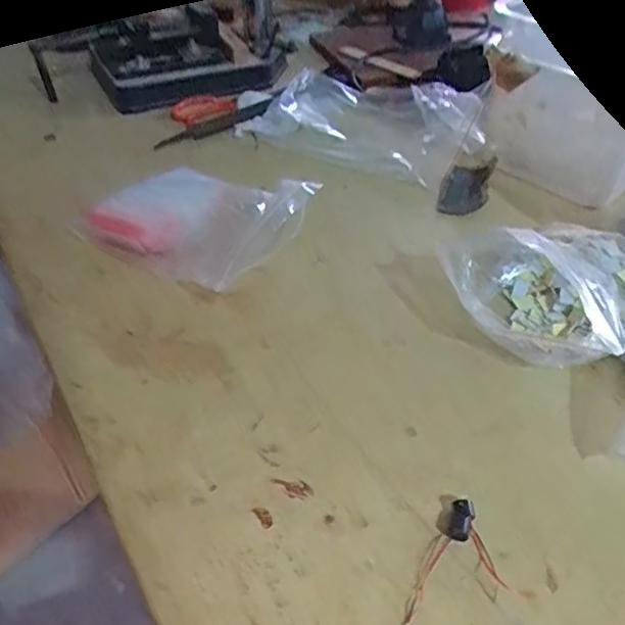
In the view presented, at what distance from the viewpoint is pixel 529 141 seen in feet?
2.030

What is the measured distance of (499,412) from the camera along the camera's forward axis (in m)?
0.409

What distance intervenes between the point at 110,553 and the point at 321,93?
850 millimetres

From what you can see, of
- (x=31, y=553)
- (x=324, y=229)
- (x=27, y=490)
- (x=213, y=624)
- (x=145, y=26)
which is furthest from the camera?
(x=31, y=553)

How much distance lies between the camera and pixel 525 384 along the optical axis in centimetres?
43.1

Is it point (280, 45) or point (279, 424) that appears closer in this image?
point (279, 424)

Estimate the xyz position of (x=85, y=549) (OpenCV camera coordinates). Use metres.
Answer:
(-0.400, 0.418, 1.074)

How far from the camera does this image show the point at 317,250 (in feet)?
1.744

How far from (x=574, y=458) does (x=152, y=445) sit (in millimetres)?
266

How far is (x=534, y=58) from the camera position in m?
0.565

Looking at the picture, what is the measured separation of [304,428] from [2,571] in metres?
0.939

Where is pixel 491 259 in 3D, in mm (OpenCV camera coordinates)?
(145, -43, 495)

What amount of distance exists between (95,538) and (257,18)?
91.0cm

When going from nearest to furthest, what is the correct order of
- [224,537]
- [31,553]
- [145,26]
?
[224,537] → [145,26] → [31,553]

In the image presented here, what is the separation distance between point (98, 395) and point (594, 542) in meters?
0.319

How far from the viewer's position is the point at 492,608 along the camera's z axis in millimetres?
313

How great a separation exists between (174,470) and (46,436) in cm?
50.0

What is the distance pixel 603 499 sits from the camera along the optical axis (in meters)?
0.364

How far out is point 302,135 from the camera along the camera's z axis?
718 millimetres

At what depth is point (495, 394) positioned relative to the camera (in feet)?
1.384

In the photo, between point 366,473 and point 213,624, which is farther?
point 366,473

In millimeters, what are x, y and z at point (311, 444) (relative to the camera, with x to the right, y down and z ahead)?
(0, 85, 393)

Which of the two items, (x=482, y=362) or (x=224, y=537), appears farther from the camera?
(x=482, y=362)
